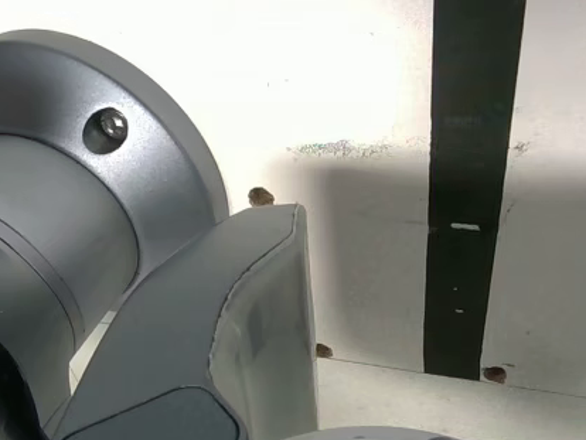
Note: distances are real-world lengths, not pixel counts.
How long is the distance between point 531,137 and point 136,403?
0.12 meters

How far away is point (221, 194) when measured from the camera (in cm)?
17.8

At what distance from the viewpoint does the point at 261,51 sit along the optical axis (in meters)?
0.15

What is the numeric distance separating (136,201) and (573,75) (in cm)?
12.1

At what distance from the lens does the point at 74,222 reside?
151 mm

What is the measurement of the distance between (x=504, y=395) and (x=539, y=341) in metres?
0.03

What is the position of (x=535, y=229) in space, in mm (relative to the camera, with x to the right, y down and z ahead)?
(69, 3, 156)

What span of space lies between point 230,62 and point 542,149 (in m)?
0.09

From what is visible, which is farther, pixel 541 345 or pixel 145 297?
pixel 541 345

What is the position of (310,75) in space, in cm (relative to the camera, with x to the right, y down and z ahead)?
(0.5, -3.8, 14.9)

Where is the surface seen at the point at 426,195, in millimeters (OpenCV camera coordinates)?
(39, -7, 160)

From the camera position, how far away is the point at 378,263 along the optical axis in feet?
0.59

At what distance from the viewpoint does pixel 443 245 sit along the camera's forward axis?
0.551 feet

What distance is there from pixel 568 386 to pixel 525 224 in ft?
0.23

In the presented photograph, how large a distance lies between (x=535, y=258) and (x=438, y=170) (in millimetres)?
41

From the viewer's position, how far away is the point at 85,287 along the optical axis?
0.492 ft

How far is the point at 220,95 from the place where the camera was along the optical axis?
0.527ft

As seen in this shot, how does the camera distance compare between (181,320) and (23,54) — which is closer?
(181,320)

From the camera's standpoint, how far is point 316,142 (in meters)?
0.16

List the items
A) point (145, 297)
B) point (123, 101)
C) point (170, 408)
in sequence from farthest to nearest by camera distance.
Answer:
point (123, 101), point (145, 297), point (170, 408)

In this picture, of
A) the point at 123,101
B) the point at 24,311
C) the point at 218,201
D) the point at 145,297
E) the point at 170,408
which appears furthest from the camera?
the point at 218,201

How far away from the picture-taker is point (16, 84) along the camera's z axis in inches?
6.20

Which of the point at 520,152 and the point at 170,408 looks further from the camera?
the point at 520,152
